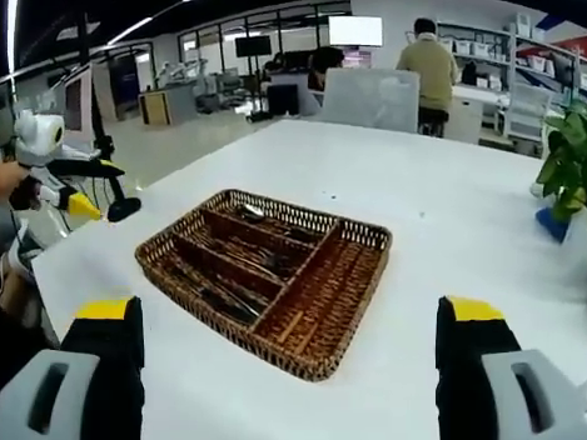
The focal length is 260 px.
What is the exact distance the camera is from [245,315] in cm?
33.8

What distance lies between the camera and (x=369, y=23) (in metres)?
2.38

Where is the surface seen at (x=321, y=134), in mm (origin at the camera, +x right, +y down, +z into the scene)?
(111, -336, 1003)

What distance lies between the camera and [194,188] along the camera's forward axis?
2.204 ft

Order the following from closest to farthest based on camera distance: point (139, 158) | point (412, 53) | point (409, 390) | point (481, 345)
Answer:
point (481, 345)
point (409, 390)
point (412, 53)
point (139, 158)

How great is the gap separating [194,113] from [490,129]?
16.946 ft

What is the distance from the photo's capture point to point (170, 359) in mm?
281

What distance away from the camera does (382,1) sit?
375.7cm

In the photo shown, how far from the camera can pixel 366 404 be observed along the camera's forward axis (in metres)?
0.23

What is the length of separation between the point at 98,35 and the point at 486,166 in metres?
7.51

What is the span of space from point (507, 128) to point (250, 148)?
7.905 ft

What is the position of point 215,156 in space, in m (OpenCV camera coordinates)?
(-0.266, -0.214, 0.864)

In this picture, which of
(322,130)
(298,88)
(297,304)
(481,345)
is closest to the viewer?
(481,345)

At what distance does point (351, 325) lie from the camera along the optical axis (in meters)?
0.27

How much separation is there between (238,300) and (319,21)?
19.825 ft

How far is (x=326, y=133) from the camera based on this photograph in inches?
39.83

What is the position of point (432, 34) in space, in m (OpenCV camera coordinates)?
(1.266, -1.589, 1.674)

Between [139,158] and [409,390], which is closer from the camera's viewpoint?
[409,390]

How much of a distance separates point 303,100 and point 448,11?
11.458ft

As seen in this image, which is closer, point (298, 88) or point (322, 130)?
point (322, 130)

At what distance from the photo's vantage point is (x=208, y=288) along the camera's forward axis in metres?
0.38

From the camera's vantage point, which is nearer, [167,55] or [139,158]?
[139,158]

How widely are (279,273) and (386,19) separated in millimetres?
5703
